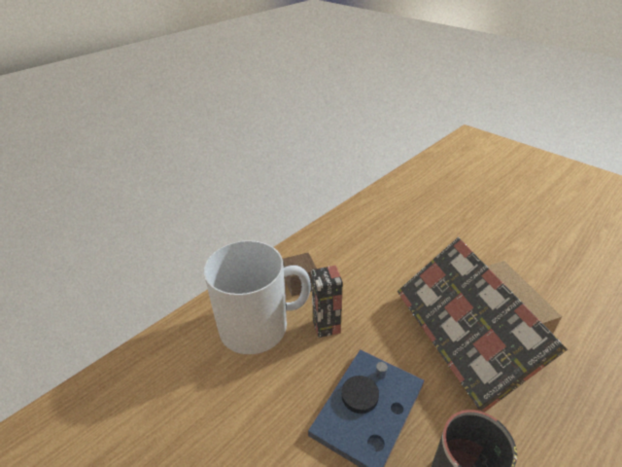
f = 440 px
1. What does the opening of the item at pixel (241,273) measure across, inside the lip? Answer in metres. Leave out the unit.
0.08
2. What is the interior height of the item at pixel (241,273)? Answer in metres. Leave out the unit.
0.10
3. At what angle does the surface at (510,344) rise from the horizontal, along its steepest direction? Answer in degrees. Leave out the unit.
42
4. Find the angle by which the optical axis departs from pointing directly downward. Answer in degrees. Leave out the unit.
51
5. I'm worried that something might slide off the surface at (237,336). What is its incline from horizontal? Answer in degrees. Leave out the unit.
89
